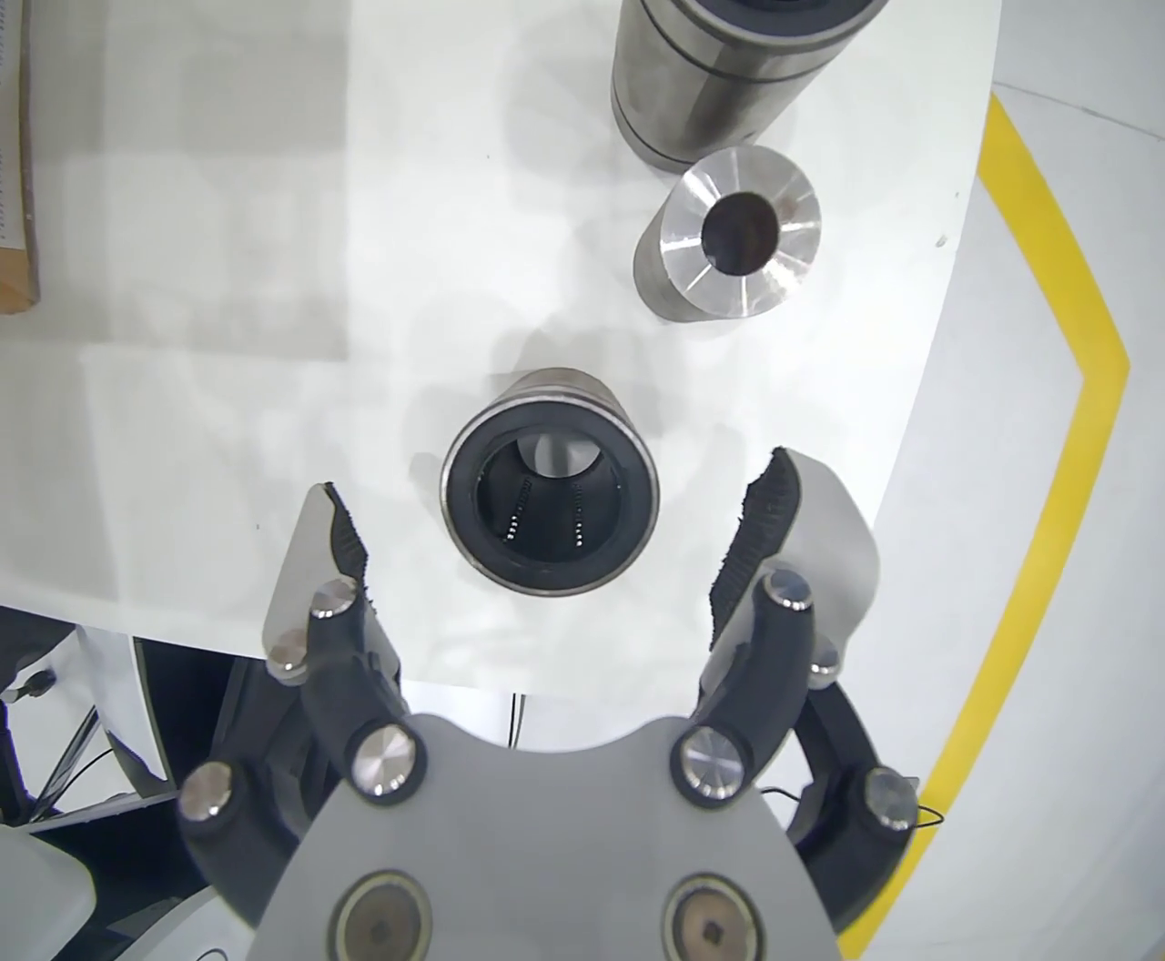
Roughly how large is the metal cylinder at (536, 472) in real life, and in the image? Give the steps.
Real size ≈ 4.9 cm
Edge pixels: (484, 409), (619, 573)
Size in the image = √((619 - 484)² + (573 - 409)²) = 212 px
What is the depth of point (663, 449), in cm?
16.3
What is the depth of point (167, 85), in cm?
13.6
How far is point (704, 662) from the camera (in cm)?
18.8
